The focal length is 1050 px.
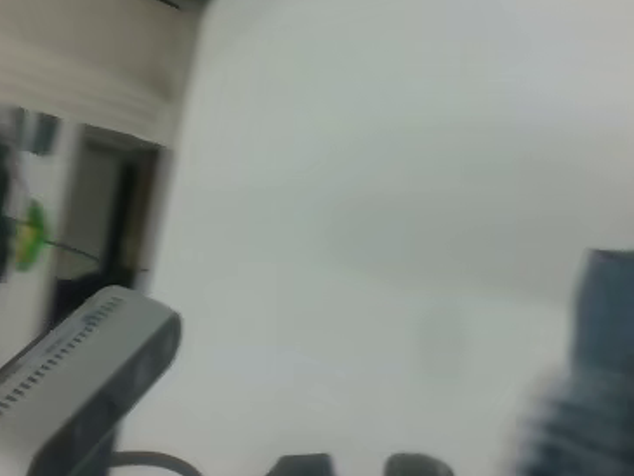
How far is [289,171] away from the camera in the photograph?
75.7 cm

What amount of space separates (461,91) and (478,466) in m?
0.21

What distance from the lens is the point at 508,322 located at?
0.53 metres

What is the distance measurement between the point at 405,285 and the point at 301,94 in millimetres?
212

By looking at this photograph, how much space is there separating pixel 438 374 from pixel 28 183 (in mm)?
1400

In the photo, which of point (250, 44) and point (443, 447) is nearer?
point (443, 447)

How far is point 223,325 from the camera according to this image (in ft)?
2.64

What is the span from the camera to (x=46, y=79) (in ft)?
3.26

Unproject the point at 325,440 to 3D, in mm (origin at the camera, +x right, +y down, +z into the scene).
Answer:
(5, 125, 651)

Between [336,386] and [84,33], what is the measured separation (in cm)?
51.0

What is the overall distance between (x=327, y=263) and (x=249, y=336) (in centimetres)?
11.0

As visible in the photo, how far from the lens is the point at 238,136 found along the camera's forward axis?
84.2 centimetres

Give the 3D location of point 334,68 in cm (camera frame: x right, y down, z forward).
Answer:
(1.2, -11.6, 72.6)

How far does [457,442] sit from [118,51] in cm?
62.0

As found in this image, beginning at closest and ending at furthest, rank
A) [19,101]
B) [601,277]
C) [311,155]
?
[601,277], [311,155], [19,101]

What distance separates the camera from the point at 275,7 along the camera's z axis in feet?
2.72

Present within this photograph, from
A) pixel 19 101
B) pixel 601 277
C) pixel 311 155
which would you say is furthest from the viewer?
pixel 19 101

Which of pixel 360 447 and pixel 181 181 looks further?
pixel 181 181

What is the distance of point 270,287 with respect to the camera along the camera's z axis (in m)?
0.75

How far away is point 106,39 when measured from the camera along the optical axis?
3.337 ft

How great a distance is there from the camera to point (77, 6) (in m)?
1.00

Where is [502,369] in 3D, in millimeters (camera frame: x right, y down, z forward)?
(91, 65, 523)

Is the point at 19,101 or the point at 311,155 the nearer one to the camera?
the point at 311,155
